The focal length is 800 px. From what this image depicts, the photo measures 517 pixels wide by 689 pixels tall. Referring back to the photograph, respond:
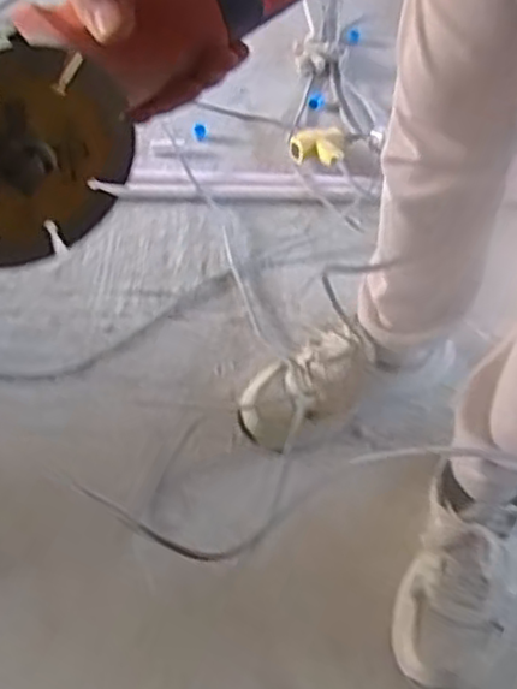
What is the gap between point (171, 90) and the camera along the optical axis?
39.8 centimetres

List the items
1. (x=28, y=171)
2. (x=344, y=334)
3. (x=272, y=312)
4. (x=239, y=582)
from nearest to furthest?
(x=28, y=171), (x=239, y=582), (x=344, y=334), (x=272, y=312)

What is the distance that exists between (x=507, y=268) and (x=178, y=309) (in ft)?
1.53

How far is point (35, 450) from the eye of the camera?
0.98 metres

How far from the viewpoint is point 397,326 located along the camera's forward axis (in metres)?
0.91

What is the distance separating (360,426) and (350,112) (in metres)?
0.66

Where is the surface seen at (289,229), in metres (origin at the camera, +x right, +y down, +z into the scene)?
(0.047, -0.179, 1.222)

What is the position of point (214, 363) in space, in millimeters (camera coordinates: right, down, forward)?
(-58, 23, 1073)

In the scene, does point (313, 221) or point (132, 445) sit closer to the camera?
point (132, 445)

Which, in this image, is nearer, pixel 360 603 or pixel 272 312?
pixel 360 603

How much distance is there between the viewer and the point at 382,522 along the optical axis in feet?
3.15

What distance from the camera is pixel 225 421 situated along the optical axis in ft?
3.34

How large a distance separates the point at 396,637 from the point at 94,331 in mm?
526

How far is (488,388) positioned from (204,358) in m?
0.39

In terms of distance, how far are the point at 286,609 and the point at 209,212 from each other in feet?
1.93

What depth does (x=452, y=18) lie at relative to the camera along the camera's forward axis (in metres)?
0.58

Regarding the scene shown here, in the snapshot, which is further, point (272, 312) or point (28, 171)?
point (272, 312)

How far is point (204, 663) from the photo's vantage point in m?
0.85

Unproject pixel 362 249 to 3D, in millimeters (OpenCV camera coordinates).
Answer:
(158, -146, 1213)

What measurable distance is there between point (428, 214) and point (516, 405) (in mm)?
205

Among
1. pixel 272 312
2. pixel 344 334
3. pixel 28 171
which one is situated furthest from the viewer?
pixel 272 312

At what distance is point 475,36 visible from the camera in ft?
1.91

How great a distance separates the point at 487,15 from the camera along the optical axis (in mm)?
563
